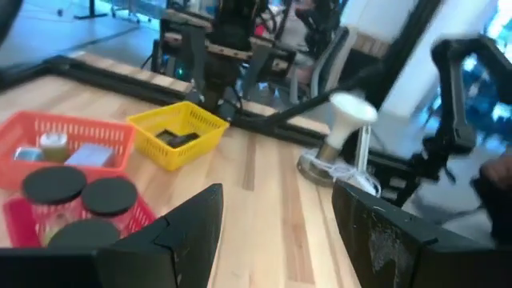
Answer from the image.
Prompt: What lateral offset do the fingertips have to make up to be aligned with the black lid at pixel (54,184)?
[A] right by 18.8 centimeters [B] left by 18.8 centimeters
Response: B

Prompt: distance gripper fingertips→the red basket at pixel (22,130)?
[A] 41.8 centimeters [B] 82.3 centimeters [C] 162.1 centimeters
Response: A

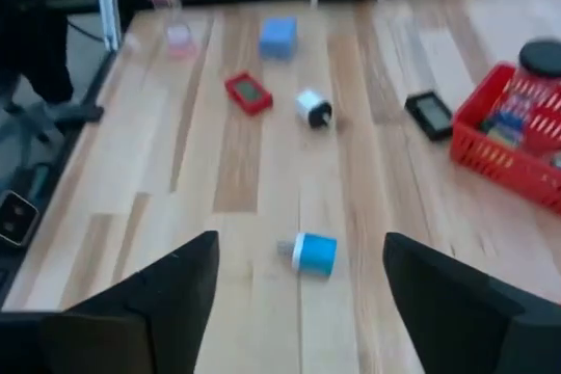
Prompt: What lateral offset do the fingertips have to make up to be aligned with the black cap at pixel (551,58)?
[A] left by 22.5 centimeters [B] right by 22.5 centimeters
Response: B

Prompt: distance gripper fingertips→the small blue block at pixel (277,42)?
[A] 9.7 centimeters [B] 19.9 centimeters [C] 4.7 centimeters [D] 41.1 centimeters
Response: D

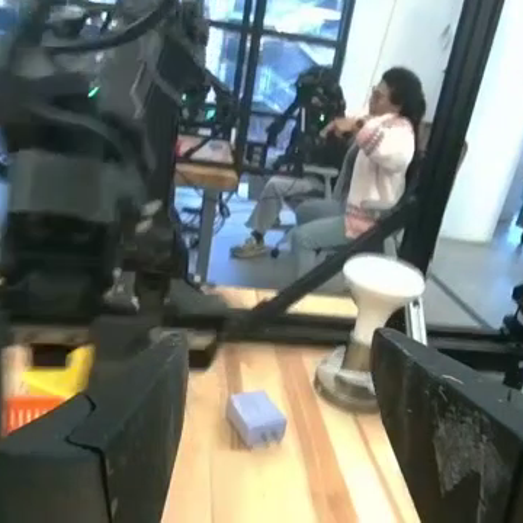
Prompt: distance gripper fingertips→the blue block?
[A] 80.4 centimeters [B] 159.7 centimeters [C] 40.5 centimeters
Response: C

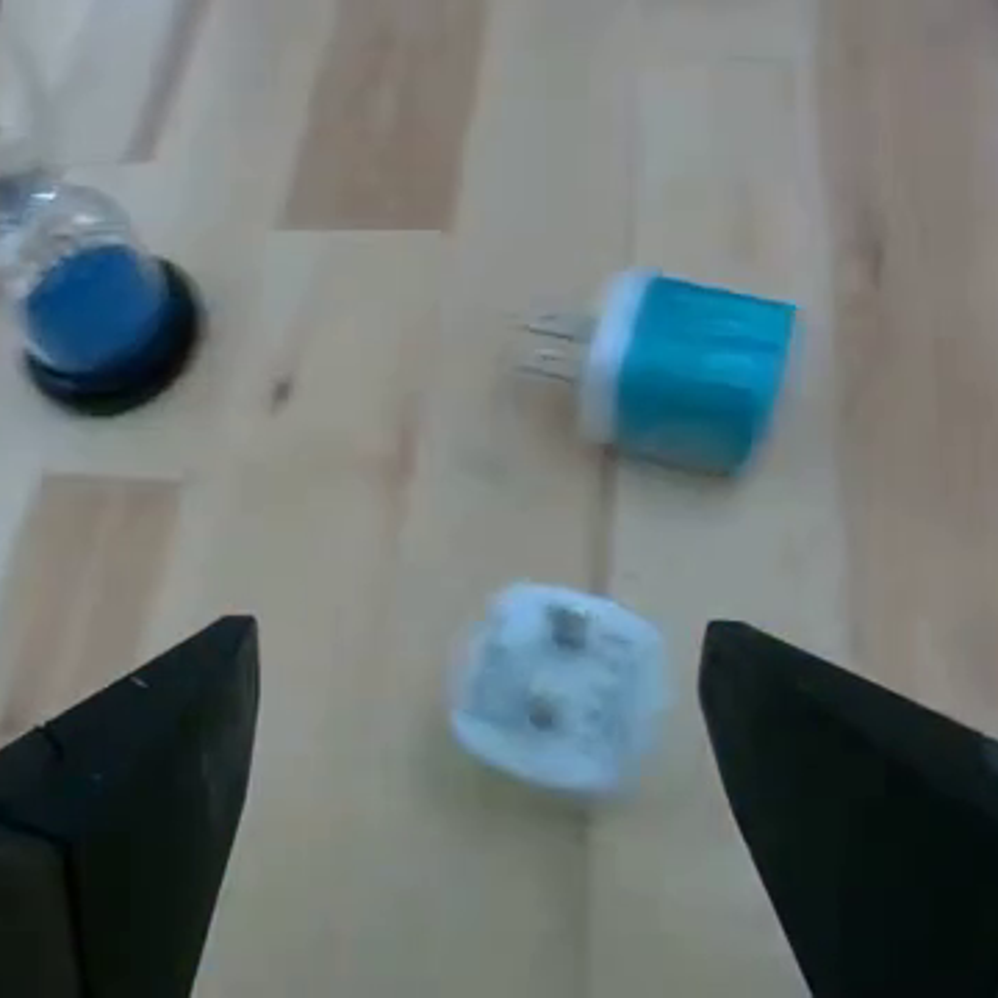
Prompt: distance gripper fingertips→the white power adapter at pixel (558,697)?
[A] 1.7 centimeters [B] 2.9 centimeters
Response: B

